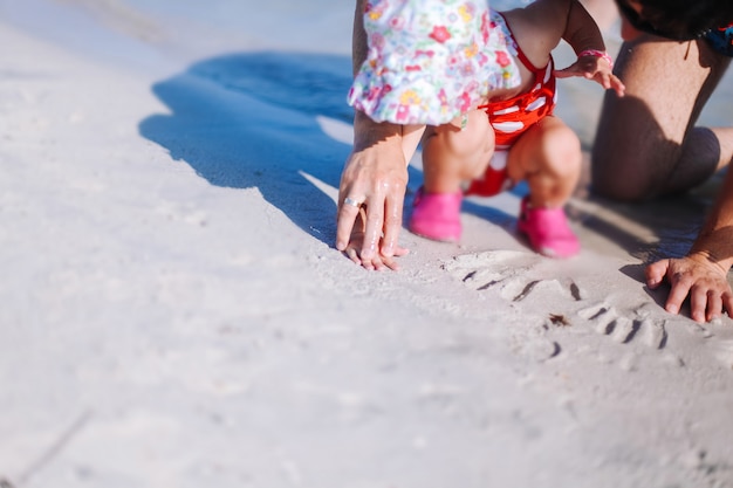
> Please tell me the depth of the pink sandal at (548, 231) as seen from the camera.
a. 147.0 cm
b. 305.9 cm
a
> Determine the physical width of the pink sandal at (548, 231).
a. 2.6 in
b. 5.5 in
a
